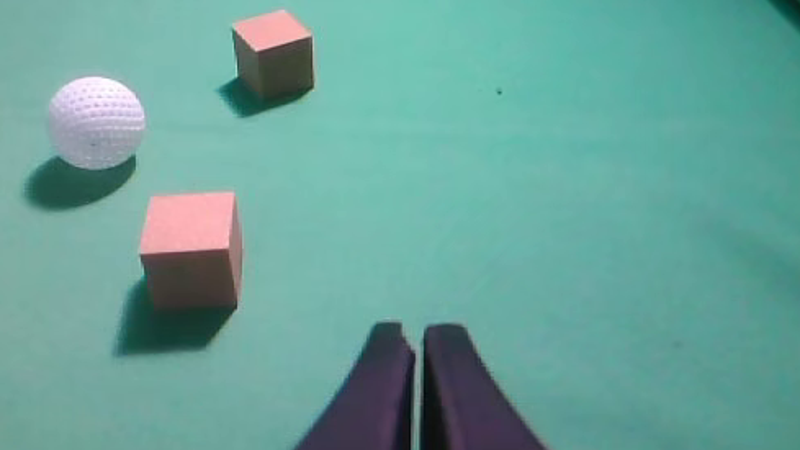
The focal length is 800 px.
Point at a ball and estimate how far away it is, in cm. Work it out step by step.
Position in the image: (97, 121)
Opposite edges: (97, 77), (97, 169)
Size in the image = 169 - 77 = 92 px
Physical size ≈ 3.8 cm
Depth = focal length × physical size / size in the image = 800 × 3.8 / 92 = 33.0 cm
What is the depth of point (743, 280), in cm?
30.5
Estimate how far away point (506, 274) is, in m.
0.305
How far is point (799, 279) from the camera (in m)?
0.306
